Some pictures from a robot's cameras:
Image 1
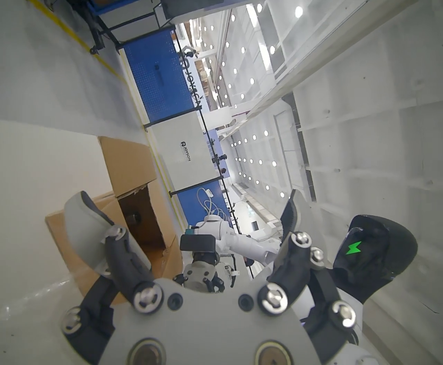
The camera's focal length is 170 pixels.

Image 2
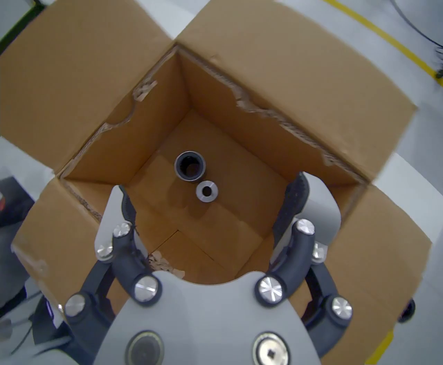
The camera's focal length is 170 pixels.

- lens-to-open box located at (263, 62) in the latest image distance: 19cm
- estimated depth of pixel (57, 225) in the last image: 18cm
